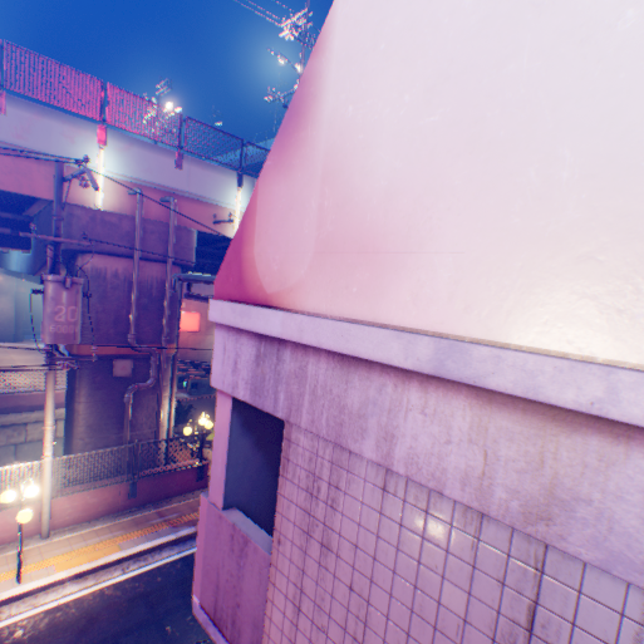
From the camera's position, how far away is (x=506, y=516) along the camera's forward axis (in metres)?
1.73

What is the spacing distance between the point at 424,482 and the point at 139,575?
439 inches

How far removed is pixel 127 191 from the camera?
1353 centimetres

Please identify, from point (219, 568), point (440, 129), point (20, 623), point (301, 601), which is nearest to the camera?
point (440, 129)

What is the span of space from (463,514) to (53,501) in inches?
509

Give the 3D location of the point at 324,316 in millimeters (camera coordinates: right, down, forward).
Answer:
(16, -27, 2617)

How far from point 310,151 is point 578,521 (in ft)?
8.31

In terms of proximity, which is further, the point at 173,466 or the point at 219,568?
the point at 173,466

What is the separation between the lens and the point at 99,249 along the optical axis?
40.7 ft

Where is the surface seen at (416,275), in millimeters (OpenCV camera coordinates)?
(498, -241, 2137)

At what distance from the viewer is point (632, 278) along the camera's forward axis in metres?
1.48

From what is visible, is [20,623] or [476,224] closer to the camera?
[476,224]

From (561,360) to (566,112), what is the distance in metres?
1.01

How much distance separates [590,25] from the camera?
5.32ft

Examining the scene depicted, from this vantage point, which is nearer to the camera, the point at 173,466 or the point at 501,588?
the point at 501,588

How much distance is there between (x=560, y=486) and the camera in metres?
1.59

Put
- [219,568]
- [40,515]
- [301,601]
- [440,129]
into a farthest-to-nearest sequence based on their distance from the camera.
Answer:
[40,515] > [219,568] > [301,601] > [440,129]

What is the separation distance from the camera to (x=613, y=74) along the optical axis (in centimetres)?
156

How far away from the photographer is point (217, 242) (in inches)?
736

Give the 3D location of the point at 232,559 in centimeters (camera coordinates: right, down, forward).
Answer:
(-77, 205, 337)

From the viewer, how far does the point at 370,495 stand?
229 cm

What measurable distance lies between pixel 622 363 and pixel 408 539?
1350mm

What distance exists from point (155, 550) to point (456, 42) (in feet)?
42.8
